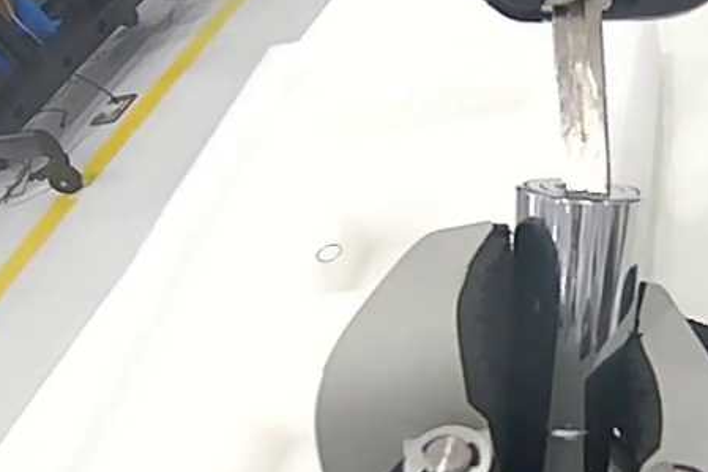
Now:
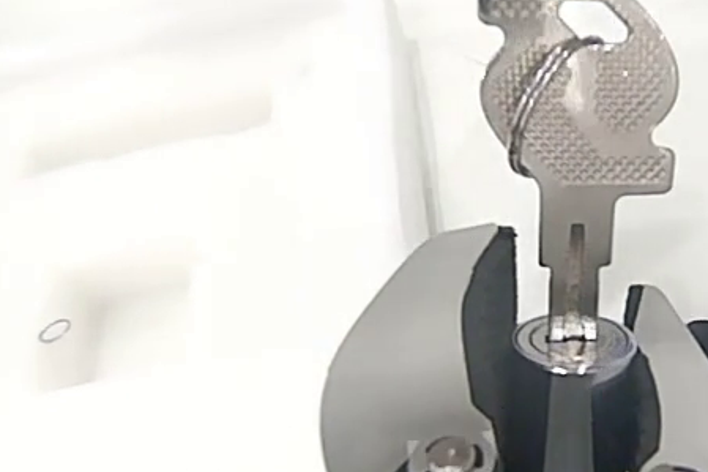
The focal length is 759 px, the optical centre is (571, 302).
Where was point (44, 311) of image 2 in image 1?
[328, 243]
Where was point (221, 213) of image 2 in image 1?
[474, 181]
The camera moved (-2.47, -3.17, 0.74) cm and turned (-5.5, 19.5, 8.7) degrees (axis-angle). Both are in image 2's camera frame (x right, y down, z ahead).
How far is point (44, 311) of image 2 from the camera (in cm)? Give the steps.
Match in image 1: (328, 243)
Lens distortion: too large to triangulate
Depth by eye ≈ 24.8 cm
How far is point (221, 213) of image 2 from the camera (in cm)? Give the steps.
Match in image 1: (474, 181)
Lens distortion: small
With the camera's turn undone = (474, 181) rotated by (5.5, -19.5, -8.7) degrees = (157, 126)
Parallax in y = 126 - 213 = -87 px
Pixels from centre = 126 - 302 = -176 px
Depth = (focal length · move down - pixels from centre · move ahead) / parallax = (759 · (-3.17) - (-176) · 0.74) / (-87) = (-2406.03 - (-130.24)) / (-87) = -2275.79 / (-87) = 26.2 cm
